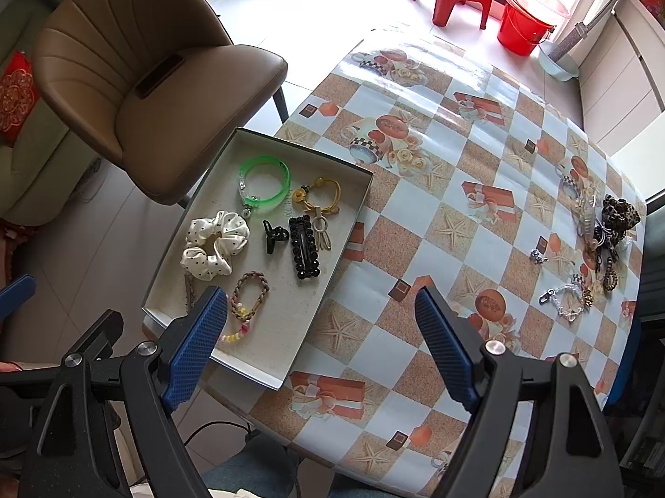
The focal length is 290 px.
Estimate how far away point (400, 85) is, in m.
0.45
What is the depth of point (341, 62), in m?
0.47
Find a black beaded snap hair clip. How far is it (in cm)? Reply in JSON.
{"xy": [300, 226], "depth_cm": 36.8}
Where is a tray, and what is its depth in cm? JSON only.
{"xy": [264, 356], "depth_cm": 32.0}
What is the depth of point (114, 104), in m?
0.64
